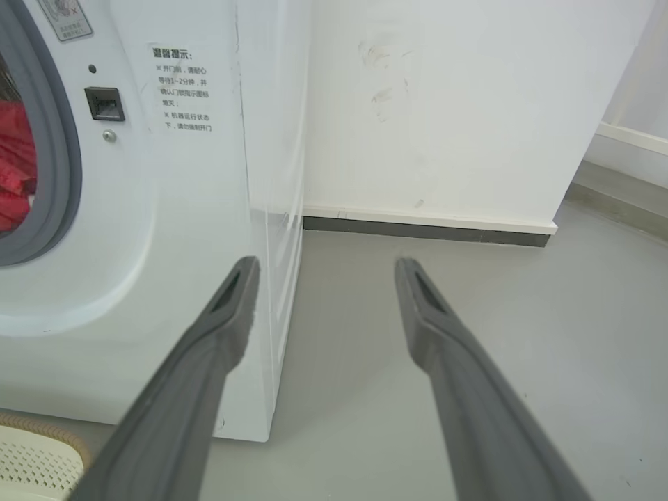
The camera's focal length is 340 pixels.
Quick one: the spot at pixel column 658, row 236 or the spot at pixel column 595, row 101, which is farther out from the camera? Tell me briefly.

The spot at pixel column 658, row 236, by depth.

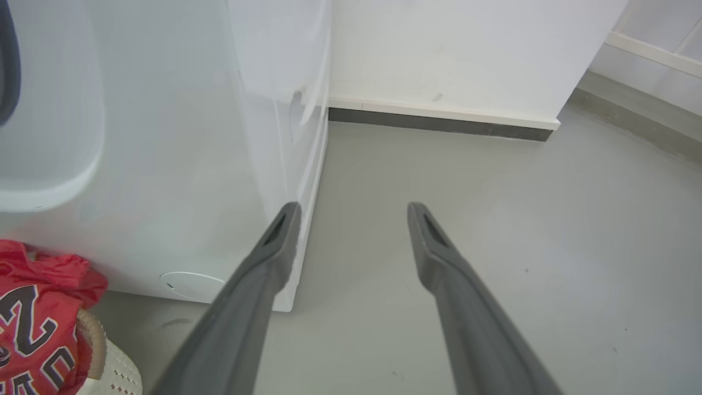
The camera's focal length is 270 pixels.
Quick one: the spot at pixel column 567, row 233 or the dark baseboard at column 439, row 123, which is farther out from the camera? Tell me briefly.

The dark baseboard at column 439, row 123, by depth.

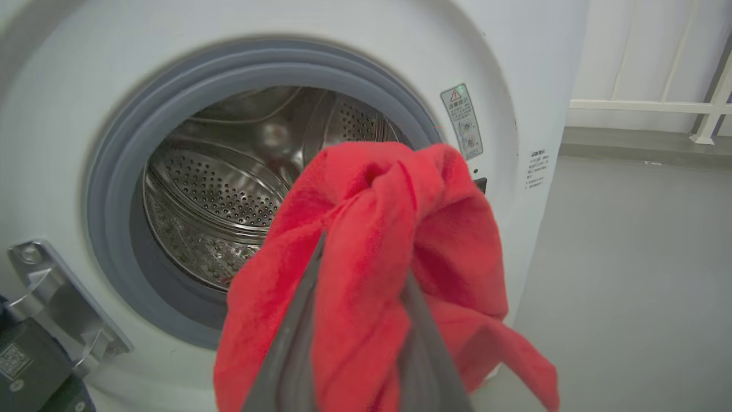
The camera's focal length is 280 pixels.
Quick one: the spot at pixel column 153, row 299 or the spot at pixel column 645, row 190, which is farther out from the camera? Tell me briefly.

The spot at pixel column 645, row 190, by depth.

